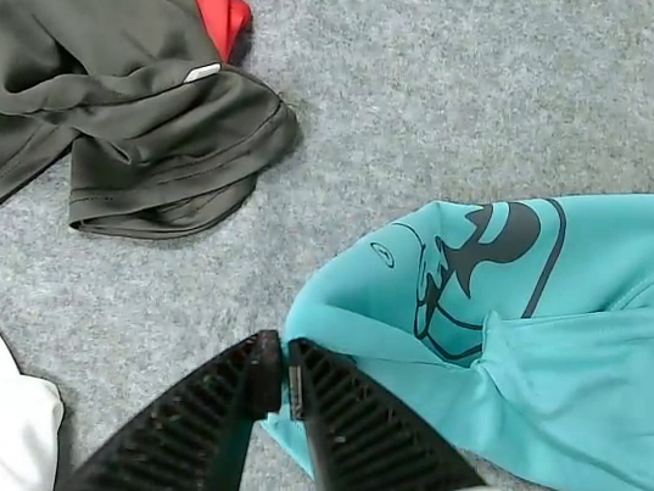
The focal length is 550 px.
depth reading for the dark grey shirt at (112, 105)	0.27 m
lens-to-red shirt at (222, 11) distance	0.32 m
measured depth of pixel (223, 160)	0.31 m
depth of pixel (258, 105)	0.30 m
